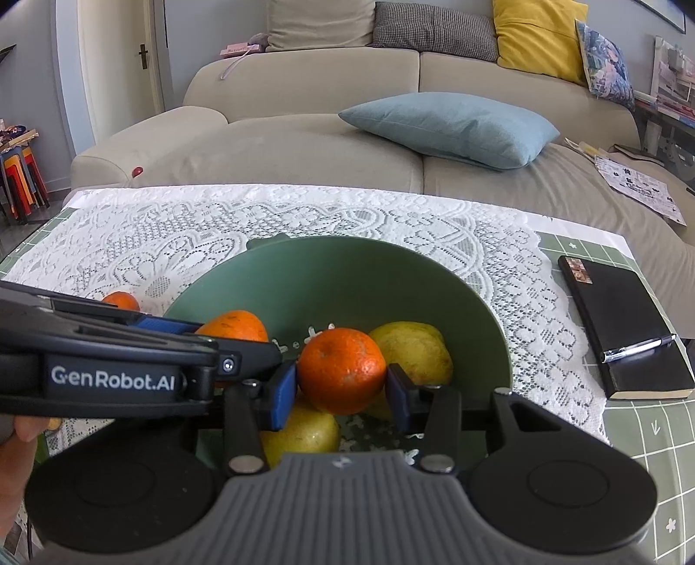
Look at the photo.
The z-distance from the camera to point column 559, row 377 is 22.7 centimeters.
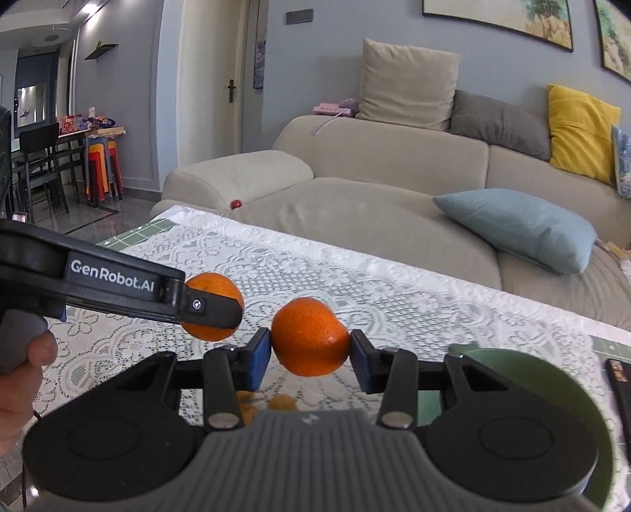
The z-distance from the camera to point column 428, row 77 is 103.5 centimeters.
